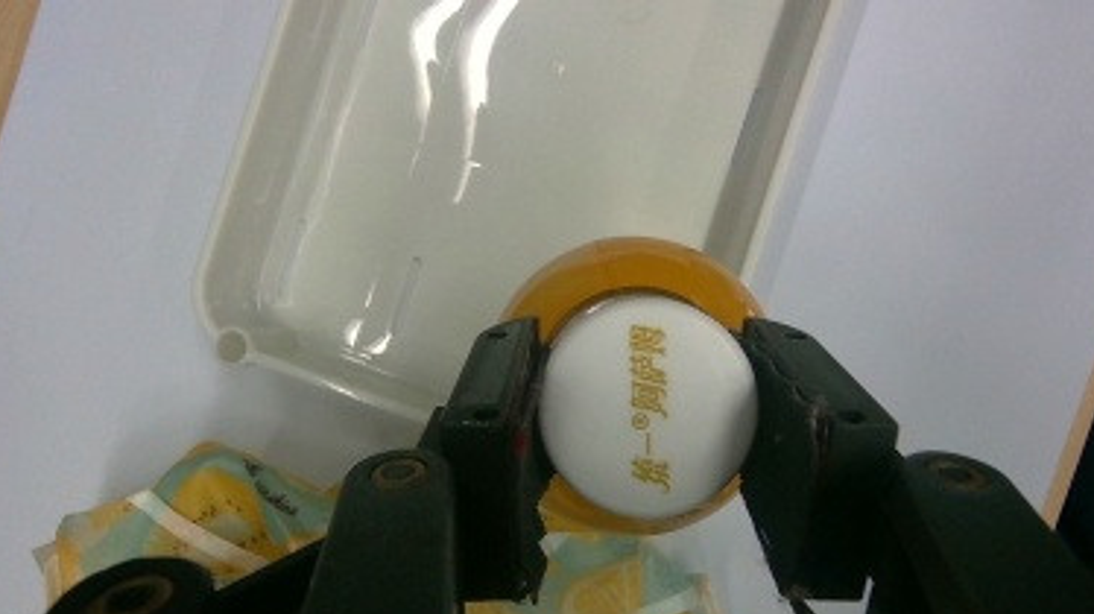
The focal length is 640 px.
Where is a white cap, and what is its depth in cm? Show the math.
Location: (647, 402)
Endpoints: (647, 296), (647, 518)
Size in the image = 518 − 296 = 222 px
Actual size ≈ 3.3 cm
Depth = focal length × actual size / size in the image = 640 × 3.3 / 222 = 9.5 cm
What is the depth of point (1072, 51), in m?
0.271
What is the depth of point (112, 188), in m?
0.287
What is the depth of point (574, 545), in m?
0.236
